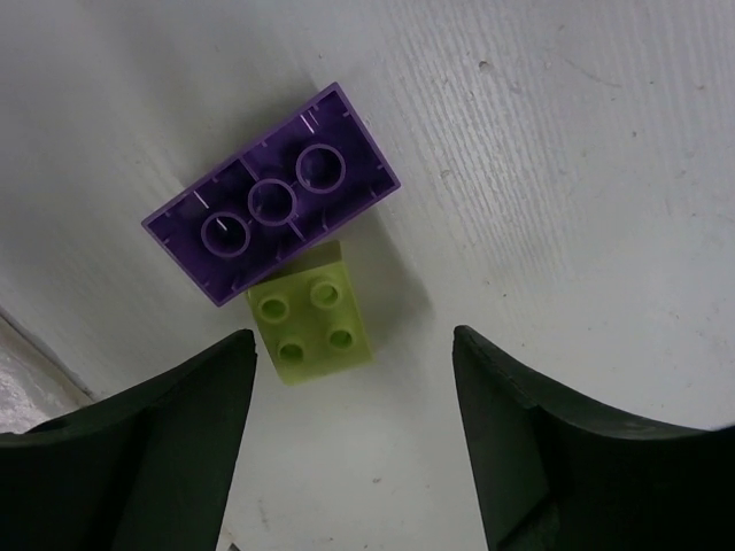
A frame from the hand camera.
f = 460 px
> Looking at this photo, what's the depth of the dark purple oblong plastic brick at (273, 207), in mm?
approximately 126 millimetres
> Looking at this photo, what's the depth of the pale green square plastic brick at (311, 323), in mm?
approximately 143 millimetres
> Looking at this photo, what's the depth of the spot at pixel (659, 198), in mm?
approximately 159 millimetres
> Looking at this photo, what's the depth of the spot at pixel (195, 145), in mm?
approximately 135 millimetres
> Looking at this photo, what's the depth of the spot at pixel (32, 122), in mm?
approximately 127 millimetres
